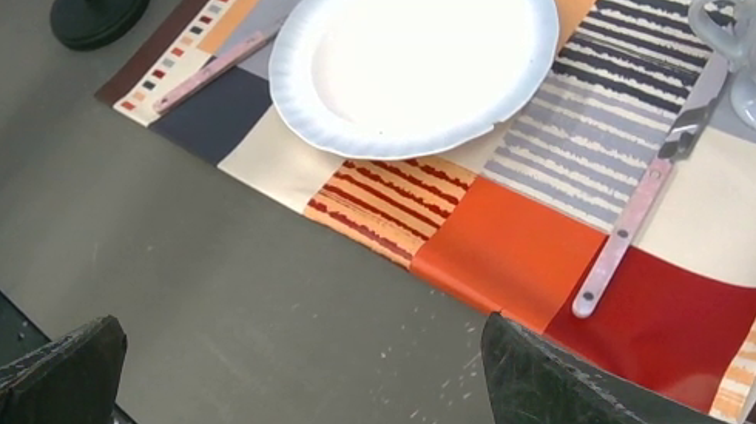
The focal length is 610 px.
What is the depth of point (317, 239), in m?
0.435
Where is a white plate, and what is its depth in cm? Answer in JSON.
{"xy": [426, 42], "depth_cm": 46.2}
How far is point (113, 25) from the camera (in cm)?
59.2
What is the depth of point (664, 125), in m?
0.389
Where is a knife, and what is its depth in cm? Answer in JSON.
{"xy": [682, 137], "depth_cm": 38.1}
